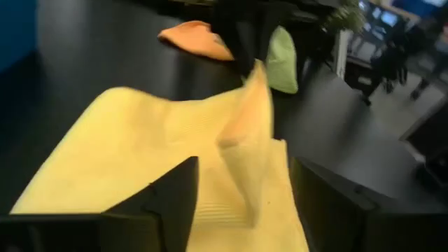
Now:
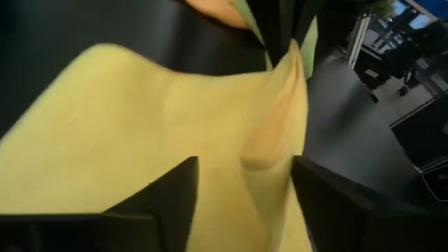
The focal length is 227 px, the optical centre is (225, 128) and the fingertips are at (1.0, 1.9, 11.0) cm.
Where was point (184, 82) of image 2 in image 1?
[179, 106]
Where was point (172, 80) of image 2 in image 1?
[169, 106]
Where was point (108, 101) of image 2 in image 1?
[120, 127]
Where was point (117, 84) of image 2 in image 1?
[127, 114]
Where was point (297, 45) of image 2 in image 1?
[260, 63]
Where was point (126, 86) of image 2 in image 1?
[135, 115]
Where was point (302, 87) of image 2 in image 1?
[265, 89]
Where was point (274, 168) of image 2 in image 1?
[242, 143]
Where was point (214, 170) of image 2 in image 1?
[209, 169]
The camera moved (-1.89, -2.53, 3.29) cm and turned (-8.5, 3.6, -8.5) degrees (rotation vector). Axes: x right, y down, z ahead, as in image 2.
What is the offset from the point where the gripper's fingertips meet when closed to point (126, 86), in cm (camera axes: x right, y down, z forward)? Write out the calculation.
Match in image 1: (135, 115)
Lens distortion: small
Corrected for the turn = (135, 115) rotated by (8.5, -3.6, 8.5) degrees = (121, 65)
Shift in y = 65 − 86 = -21 px
Pixels from centre = 65 − 128 = -63 px
Depth = (focal length × move down − pixels from centre × move ahead) / shift = (227 × (-2.53) − (-63) × 3.29) / (-21) = (-574.31 − (-207.27)) / (-21) = -367.04 / (-21) = 17.5 cm
Right of the camera = (x − centre x) × depth / focal length = (126 − 225) × 17.5 / 227 = -7.6 cm
Down from the camera = (y − centre y) × depth / focal length = (86 − 128) × 17.5 / 227 = -3.2 cm
Offset = (right, down, depth) − fingertips = (-7.6, -3.2, 17.5) − (1.0, 1.9, 11.0) = (-8.6, -5.1, 6.5) cm
Is that point where the fingertips would close? no
